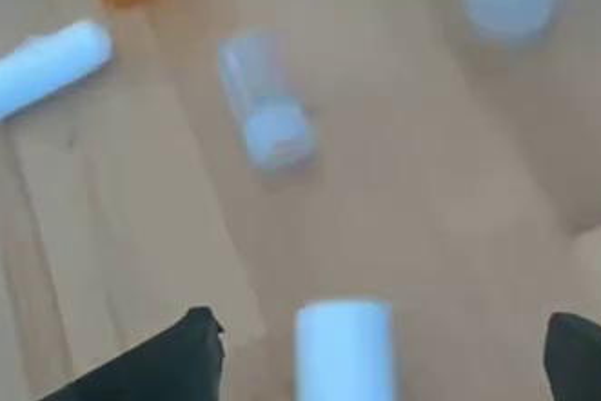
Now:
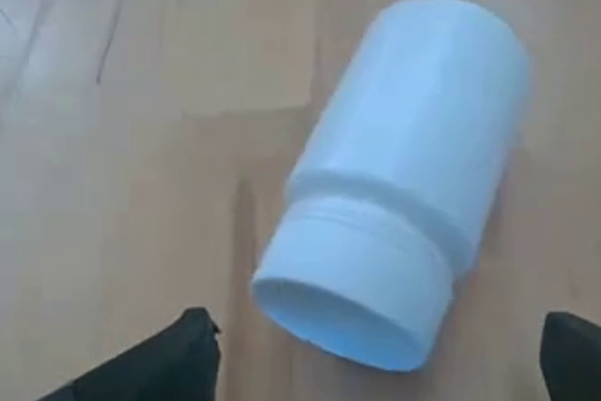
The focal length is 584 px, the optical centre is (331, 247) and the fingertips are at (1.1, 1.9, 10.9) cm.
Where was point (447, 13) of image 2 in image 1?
[343, 314]
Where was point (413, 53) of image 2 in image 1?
[337, 345]
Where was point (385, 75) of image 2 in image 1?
[329, 363]
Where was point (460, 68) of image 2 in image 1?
[363, 348]
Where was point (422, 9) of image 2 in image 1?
[329, 315]
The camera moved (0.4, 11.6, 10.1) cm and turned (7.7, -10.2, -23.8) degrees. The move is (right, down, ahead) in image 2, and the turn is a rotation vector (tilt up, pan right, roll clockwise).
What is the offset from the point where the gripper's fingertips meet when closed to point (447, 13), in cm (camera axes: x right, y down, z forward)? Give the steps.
Same point in image 1: (343, 314)
Lens distortion: small
Without the rotation = (343, 314) rotated by (-7.7, 10.2, 23.8) degrees = (401, 416)
Shift in y = 416 − 13 = 403 px
Pixels from centre = 416 − 247 = 169 px
Depth = (focal length × move down − pixels from centre × move ahead) ÷ shift = (584 × 11.6 − 169 × 10.1) ÷ 403 = (6774.4 − 1706.9) ÷ 403 = 5067.5 ÷ 403 = 12.6 cm
Right of the camera = (x − centre x) × depth ÷ focal length = (447 − 331) × 12.6 ÷ 584 = 2.5 cm
Down from the camera = (y − centre y) × depth ÷ focal length = (13 − 247) × 12.6 ÷ 584 = -5.0 cm
Offset = (right, down, depth) − fingertips = (2.5, -5.0, 12.6) − (1.1, 1.9, 10.9) = (1.4, -6.9, 1.7) cm
If I closed now, would that point be between the fingertips? no
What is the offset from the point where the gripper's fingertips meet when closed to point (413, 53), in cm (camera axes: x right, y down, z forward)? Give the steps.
Same point in image 1: (337, 345)
Lens distortion: small
Without the rotation = (337, 345) rotated by (-7.7, 10.2, 23.8) degrees = (382, 443)
Shift in y = 443 − 53 = 390 px
Pixels from centre = 443 − 247 = 196 px
Depth = (focal length × move down − pixels from centre × move ahead) ÷ shift = (584 × 11.6 − 196 × 10.1) ÷ 390 = (6774.4 − 1979.6) ÷ 390 = 4794.8 ÷ 390 = 12.3 cm
Right of the camera = (x − centre x) × depth ÷ focal length = (413 − 331) × 12.3 ÷ 584 = 1.7 cm
Down from the camera = (y − centre y) × depth ÷ focal length = (53 − 247) × 12.3 ÷ 584 = -4.1 cm
Offset = (right, down, depth) − fingertips = (1.7, -4.1, 12.3) − (1.1, 1.9, 10.9) = (0.6, -6.0, 1.4) cm
If I closed now, would that point be between the fingertips? no
